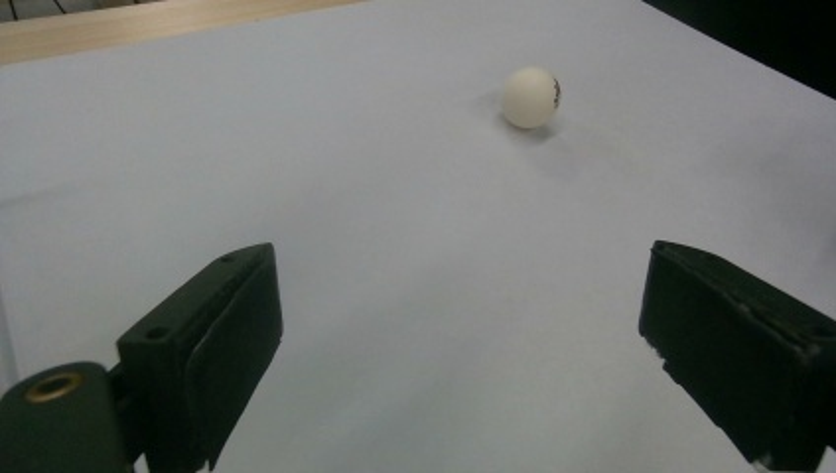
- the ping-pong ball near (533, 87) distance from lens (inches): 10.7
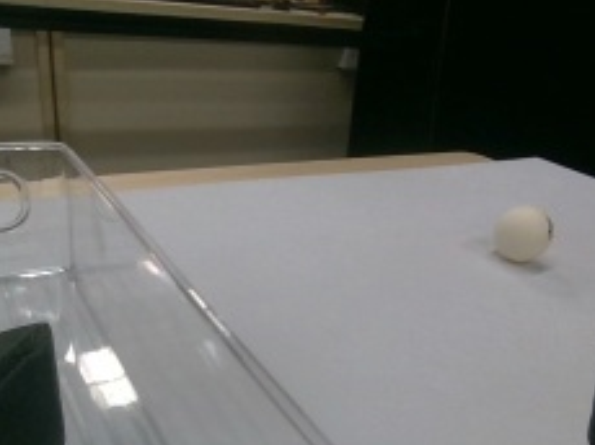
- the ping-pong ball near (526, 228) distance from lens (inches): 15.2
